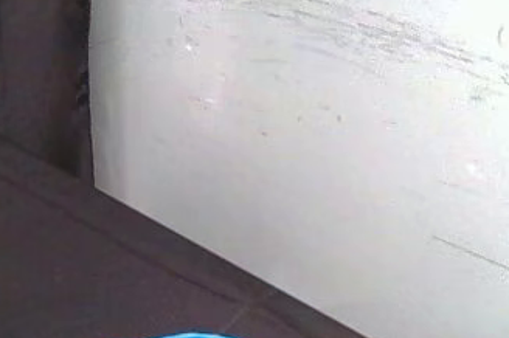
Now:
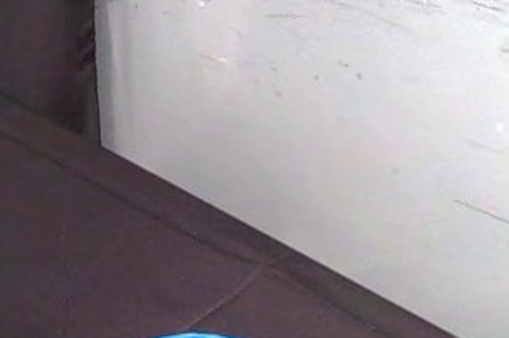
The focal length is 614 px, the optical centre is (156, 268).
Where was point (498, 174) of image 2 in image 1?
[472, 212]
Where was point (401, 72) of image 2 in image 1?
[378, 115]
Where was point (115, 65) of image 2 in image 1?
[106, 104]
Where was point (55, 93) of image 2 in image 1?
[48, 133]
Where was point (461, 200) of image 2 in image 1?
[438, 236]
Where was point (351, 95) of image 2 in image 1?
[332, 136]
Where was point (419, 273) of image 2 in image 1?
[401, 305]
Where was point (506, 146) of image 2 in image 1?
[478, 186]
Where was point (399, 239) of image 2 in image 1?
[381, 273]
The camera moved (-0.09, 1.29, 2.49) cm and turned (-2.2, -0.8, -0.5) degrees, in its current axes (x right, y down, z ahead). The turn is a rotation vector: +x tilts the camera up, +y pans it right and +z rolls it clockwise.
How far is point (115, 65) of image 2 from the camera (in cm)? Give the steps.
Same point in image 1: (106, 104)
Lens distortion: small
Without the rotation = (106, 104) rotated by (2.2, 0.8, 0.5) degrees = (116, 78)
Parallax in y = 78 - 65 = 13 px
Pixels from centre = 78 - 268 = -190 px
Depth = (focal length * move down - pixels from centre * move ahead) / parallax = (614 * 1.29 - (-190) * 2.49) / 13 = (792.06 - (-473.1)) / 13 = 1265.16 / 13 = 97.3 cm
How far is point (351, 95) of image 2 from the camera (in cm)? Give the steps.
Same point in image 1: (332, 136)
Lens distortion: small
Without the rotation = (332, 136) rotated by (2.2, 0.8, 0.5) degrees = (344, 112)
Parallax in y = 112 - 95 = 17 px
Pixels from centre = 112 - 268 = -156 px
Depth = (focal length * move down - pixels from centre * move ahead) / parallax = (614 * 1.29 - (-156) * 2.49) / 17 = (792.06 - (-388.44)) / 17 = 1180.5 / 17 = 69.4 cm
